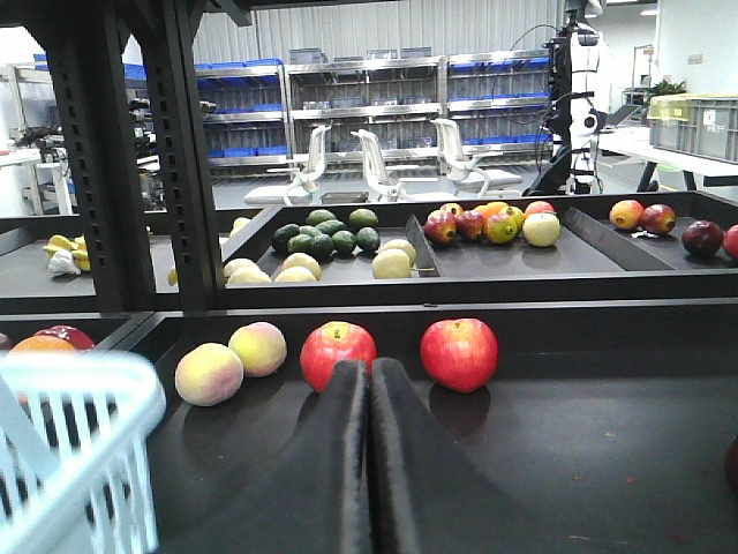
pixel (58, 441) z distance from camera = 41.0 cm
pixel (275, 456) camera range = 62.2 cm
pixel (669, 140) vs pixel (113, 290) farther = pixel (669, 140)
pixel (293, 498) distance from viewpoint = 6.9 cm
pixel (290, 261) depth value = 109.7 cm
depth at pixel (189, 224) = 85.0 cm
